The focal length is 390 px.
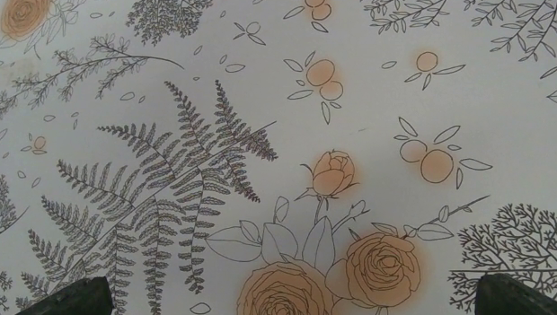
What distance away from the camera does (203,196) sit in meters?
0.17

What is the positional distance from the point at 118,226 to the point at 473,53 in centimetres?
16.9

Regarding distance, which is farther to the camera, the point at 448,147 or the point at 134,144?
the point at 134,144

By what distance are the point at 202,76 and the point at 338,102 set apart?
0.07 meters

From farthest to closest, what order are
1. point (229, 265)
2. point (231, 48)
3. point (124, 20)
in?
point (124, 20), point (231, 48), point (229, 265)

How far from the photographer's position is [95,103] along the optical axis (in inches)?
8.02

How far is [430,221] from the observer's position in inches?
5.46

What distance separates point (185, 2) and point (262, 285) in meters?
0.14

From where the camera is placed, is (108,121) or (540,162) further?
(108,121)

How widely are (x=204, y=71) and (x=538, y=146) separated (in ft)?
0.46

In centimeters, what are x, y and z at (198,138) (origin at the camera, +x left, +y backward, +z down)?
(3.6, -17.8, -0.9)

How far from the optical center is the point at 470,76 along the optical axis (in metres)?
0.15

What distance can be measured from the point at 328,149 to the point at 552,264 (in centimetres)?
8.6

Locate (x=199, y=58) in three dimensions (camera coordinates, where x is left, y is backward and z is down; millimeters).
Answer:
(38, -188, -48)

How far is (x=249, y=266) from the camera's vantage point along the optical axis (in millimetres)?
157

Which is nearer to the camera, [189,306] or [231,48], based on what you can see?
[189,306]

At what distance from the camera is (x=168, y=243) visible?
0.17m

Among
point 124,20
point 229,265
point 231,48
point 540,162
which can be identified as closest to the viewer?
point 540,162

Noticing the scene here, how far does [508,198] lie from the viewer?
132 millimetres

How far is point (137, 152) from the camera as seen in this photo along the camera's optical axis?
0.615ft

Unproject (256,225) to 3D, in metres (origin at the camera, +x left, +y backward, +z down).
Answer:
(0.009, -0.160, 0.028)

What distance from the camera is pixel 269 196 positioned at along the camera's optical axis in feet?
0.53
